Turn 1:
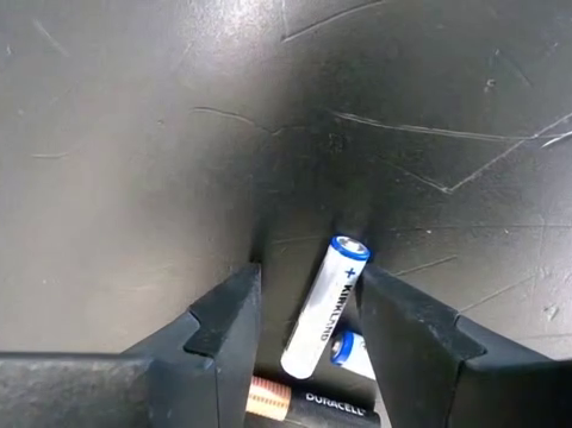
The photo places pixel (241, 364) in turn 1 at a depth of 78 millimeters.
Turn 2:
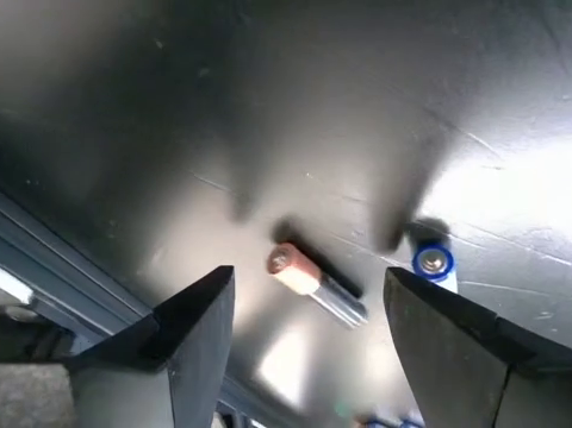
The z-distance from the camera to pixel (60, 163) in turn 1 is 100 millimeters.
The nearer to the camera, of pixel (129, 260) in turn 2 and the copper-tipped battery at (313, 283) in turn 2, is the copper-tipped battery at (313, 283) in turn 2.
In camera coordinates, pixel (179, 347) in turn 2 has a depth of 61 millimeters.
